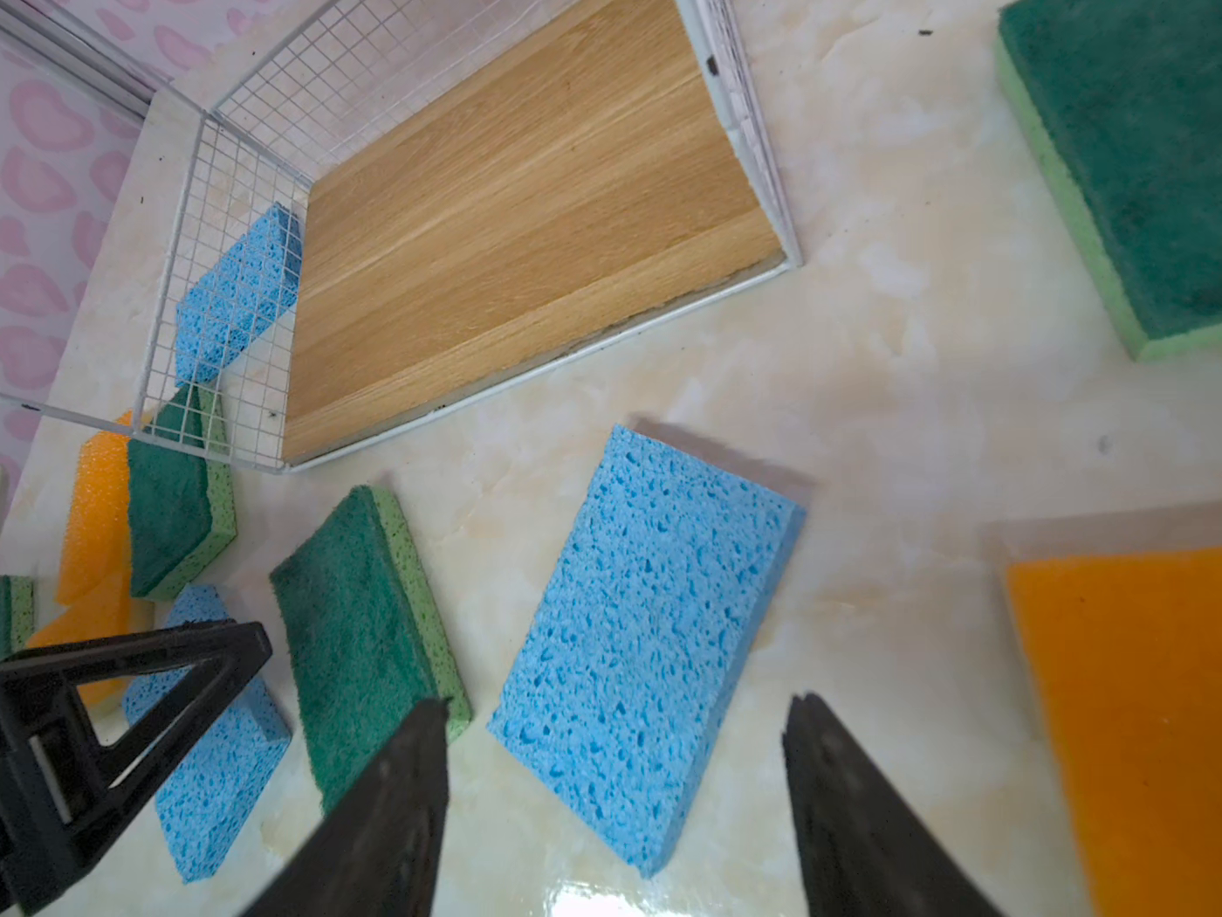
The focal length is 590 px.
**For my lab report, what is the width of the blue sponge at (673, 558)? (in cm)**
7.6cm.

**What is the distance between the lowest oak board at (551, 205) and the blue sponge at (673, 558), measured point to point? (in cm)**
16.8cm.

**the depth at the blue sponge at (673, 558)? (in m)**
0.204m.

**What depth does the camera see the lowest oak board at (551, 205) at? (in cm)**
28.4cm.

